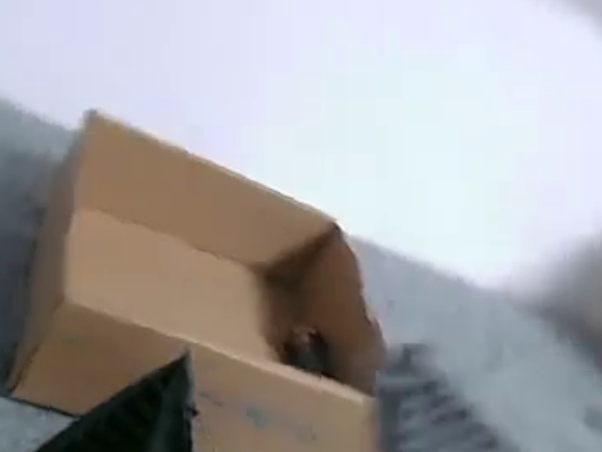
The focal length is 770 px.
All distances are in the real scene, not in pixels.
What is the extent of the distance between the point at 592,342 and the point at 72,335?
498mm

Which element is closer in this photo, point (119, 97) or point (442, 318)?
point (119, 97)

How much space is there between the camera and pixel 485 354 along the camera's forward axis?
1.679 feet

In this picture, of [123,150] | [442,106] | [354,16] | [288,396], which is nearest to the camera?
[288,396]

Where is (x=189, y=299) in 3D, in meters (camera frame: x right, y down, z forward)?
(-0.055, 0.037, 0.375)

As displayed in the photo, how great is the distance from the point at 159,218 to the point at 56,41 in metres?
0.120

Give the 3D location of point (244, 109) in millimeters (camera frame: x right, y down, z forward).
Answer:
(-36, -73, 481)

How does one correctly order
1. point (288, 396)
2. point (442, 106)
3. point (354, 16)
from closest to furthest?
point (288, 396)
point (354, 16)
point (442, 106)

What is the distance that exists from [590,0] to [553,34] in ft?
0.092

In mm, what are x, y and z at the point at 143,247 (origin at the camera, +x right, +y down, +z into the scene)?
(-81, 11, 390)

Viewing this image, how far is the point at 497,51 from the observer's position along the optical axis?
1.645 feet

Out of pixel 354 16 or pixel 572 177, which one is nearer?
pixel 354 16

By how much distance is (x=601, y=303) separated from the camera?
66.5cm

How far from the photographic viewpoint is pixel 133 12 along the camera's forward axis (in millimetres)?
431

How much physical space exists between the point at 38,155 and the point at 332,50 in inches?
7.33

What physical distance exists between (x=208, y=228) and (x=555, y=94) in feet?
0.866

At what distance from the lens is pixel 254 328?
387 mm

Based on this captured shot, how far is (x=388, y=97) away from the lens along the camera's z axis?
50.2 cm

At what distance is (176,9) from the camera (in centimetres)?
43.6

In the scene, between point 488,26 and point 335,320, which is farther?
point 488,26

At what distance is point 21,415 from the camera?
0.264 meters

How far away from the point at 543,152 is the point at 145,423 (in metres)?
0.492

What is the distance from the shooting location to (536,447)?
0.443 m
